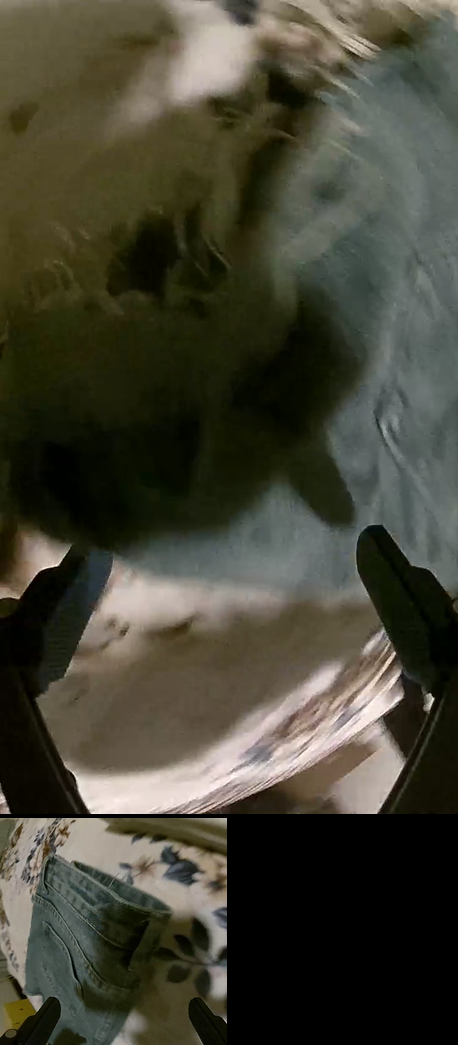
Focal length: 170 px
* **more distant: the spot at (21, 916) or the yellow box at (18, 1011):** the yellow box at (18, 1011)
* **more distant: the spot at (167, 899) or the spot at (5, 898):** the spot at (5, 898)
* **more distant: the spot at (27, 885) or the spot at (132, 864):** the spot at (27, 885)
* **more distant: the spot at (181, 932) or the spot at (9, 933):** the spot at (9, 933)
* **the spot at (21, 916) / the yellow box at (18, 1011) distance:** 87 cm
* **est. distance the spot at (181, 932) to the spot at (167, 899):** 4 cm
